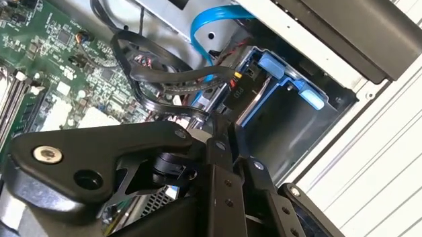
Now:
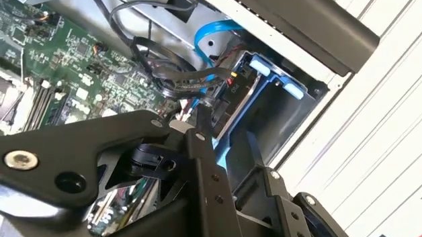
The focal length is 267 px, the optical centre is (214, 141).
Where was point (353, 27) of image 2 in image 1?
[395, 21]
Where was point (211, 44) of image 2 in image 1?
[211, 37]
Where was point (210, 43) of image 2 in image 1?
[211, 35]
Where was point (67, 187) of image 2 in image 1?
on the gripper
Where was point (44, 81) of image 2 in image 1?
[19, 72]
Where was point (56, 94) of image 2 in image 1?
[33, 88]
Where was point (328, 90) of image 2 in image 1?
[357, 100]
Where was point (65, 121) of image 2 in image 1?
[45, 119]
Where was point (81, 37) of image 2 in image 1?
[63, 23]
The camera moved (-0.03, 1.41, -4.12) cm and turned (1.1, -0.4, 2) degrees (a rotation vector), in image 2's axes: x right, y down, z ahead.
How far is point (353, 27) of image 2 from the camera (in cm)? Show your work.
In image 1: (395, 21)
Lens distortion: small
With the camera's turn undone = (395, 21) rotated by (-1.1, 0.4, -2) degrees = (392, 20)
Shift in x = 392 - 353 = 39 px
Pixels from centre = 392 - 214 = 178 px
Depth = (focal length * move right - pixels from centre * move ahead) / shift = (267 * (-0.03) - 178 * (-4.12)) / 39 = (-8.01 - (-733.36)) / 39 = 725.35 / 39 = 18.6 cm
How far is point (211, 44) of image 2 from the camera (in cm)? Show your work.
In image 1: (211, 37)
Lens distortion: small
With the camera's turn undone = (211, 37) rotated by (-1.1, 0.4, -2) degrees = (209, 43)
Shift in x = 209 - 211 = -2 px, too small to triangulate
Depth ~ 25.9 cm
